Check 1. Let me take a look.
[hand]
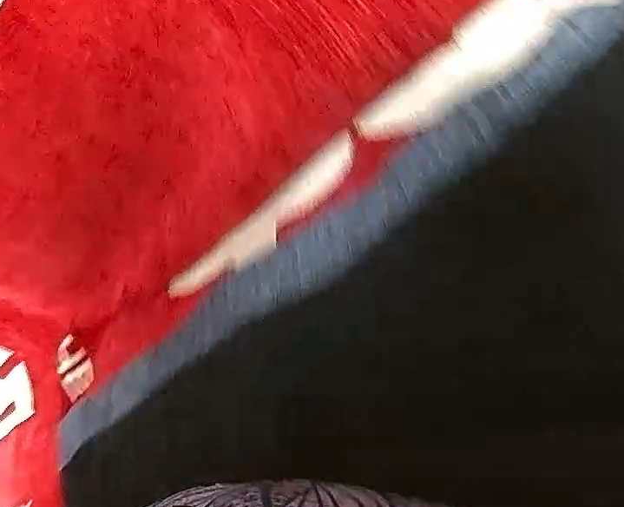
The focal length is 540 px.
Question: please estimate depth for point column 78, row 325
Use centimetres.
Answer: Point column 78, row 325 has a depth from the camera of 48 cm.

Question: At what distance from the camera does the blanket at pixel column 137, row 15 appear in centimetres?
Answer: The picture puts the blanket at pixel column 137, row 15 at a depth of 25 cm.

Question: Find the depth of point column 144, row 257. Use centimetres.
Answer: From where the picture was taken, point column 144, row 257 is about 40 cm away.

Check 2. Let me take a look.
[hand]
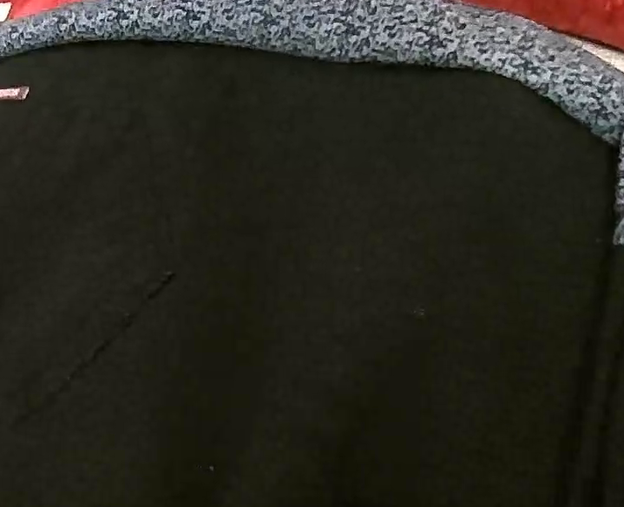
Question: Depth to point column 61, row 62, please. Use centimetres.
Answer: The picture puts point column 61, row 62 at a depth of 17 cm.

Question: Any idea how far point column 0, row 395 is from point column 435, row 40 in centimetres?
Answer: The estimated distance from point column 435, row 40 to point column 0, row 395 is 16 cm.

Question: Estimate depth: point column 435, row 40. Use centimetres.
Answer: In this image, the depth of point column 435, row 40 is roughly 15 cm.

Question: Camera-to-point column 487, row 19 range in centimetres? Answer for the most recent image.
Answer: The picture puts point column 487, row 19 at a depth of 15 cm.

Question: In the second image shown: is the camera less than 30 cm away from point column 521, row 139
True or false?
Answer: True.

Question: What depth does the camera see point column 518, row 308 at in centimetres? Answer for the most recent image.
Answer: The camera depth at point column 518, row 308 is 12 cm.

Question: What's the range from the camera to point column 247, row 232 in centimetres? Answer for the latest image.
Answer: Point column 247, row 232 is at a depth of 13 cm.

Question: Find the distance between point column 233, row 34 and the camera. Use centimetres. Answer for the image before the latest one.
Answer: The distance from the camera to point column 233, row 34 is 27 cm.

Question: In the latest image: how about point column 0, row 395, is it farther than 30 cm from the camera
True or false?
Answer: False.

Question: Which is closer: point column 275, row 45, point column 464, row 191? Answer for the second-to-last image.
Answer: Looking at point column 275, row 45 and point column 464, row 191, what sits nearer the lens is point column 464, row 191.

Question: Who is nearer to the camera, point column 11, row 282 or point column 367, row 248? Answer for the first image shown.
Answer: From the camera's viewpoint, the closer of point column 11, row 282 and point column 367, row 248 is point column 367, row 248.

